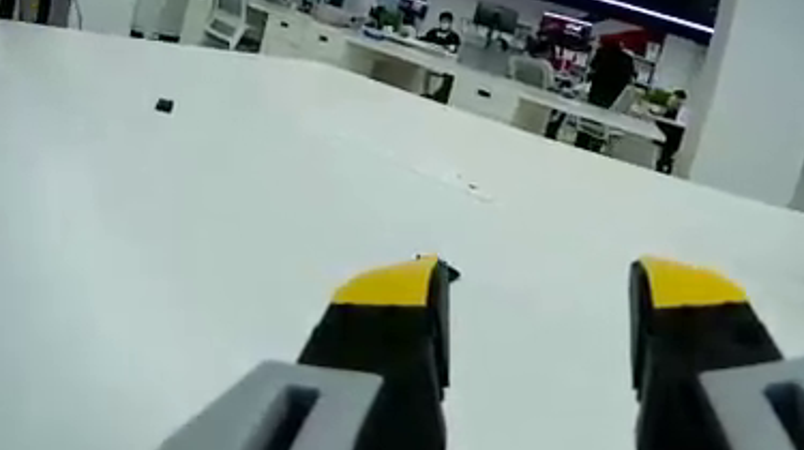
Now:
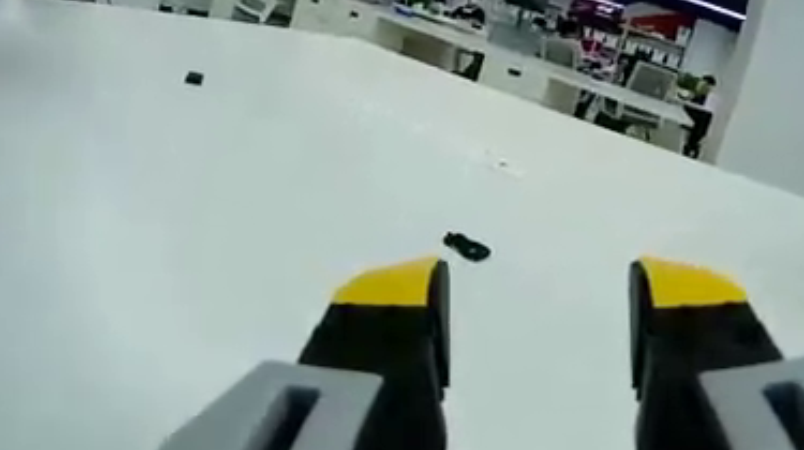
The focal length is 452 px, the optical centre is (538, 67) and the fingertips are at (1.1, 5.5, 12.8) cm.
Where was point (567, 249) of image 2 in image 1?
[544, 267]
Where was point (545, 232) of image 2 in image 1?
[525, 251]
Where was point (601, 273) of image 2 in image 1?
[579, 288]
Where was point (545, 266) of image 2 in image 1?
[528, 284]
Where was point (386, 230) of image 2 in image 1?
[368, 241]
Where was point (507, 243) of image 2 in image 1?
[482, 265]
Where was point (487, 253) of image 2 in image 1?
[458, 277]
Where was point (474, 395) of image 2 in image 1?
[471, 398]
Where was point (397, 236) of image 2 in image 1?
[380, 246]
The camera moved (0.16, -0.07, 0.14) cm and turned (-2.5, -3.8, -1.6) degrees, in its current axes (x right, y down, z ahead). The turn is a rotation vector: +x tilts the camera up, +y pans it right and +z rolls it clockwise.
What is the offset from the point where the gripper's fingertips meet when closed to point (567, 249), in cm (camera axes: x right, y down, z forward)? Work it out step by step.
In image 1: (544, 267)
Lens distortion: small
Corrected for the turn = (544, 267) rotated by (2.5, 3.8, 1.6) degrees = (568, 245)
Disparity in y = 245 - 249 = -4 px, too small to triangulate
Depth ≈ 34.6 cm
Right of the camera ≈ 2.3 cm
Down from the camera ≈ 14.8 cm
From the fingertips = (right, down, depth) - fingertips = (2.3, 14.8, 34.6) - (1.1, 5.5, 12.8) = (1.2, 9.3, 21.8) cm
If I closed now, would that point be between the fingertips? no
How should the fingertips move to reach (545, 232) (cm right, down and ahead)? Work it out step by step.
In image 1: (525, 251)
Lens distortion: small
Corrected for the turn = (525, 251) rotated by (2.5, 3.8, 1.6) degrees = (550, 228)
Disparity in x = 550 - 545 = 5 px, too small to triangulate
Depth ≈ 36.6 cm
Right of the camera ≈ 0.6 cm
Down from the camera ≈ 14.0 cm
From the fingertips = (right, down, depth) - fingertips = (0.6, 14.0, 36.6) - (1.1, 5.5, 12.8) = (-0.5, 8.5, 23.8) cm
If I closed now, would that point be between the fingertips? no
